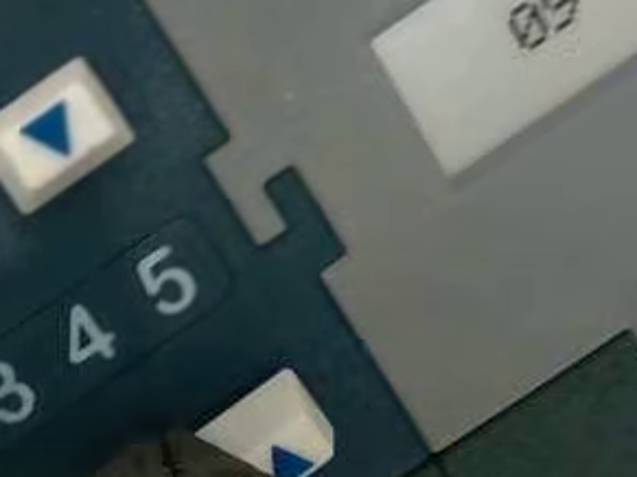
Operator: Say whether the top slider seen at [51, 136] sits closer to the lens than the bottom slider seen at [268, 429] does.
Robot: yes
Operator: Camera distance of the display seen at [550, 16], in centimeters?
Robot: 15.6cm
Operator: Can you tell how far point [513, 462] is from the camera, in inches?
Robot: 6.5in
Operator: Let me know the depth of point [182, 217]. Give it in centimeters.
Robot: 14.3cm
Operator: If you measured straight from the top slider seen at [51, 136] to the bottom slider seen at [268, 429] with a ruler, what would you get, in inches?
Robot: 2.3in
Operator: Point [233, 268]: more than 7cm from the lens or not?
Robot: yes
